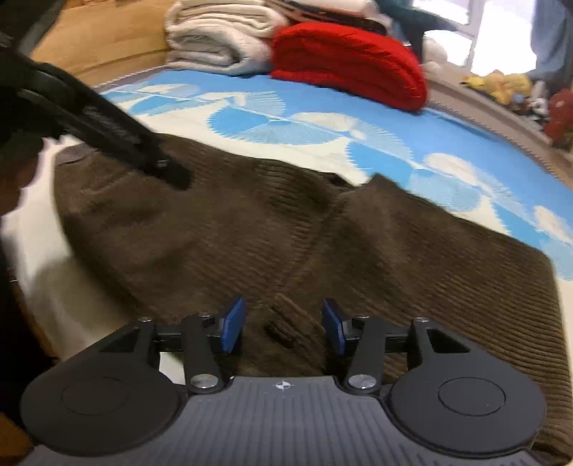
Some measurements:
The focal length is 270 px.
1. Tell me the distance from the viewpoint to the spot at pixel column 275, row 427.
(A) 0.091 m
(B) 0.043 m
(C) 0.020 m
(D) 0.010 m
(B)
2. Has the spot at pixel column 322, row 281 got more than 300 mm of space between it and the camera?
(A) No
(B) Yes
(A)
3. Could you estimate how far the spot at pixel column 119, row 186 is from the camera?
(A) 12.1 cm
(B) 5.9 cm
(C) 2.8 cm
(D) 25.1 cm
(D)
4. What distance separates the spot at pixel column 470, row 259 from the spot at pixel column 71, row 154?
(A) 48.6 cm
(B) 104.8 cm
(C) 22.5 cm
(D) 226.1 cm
(A)
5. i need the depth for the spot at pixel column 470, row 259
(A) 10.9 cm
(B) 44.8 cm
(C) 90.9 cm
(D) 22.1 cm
(D)
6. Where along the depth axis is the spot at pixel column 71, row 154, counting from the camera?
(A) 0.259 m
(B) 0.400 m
(A)
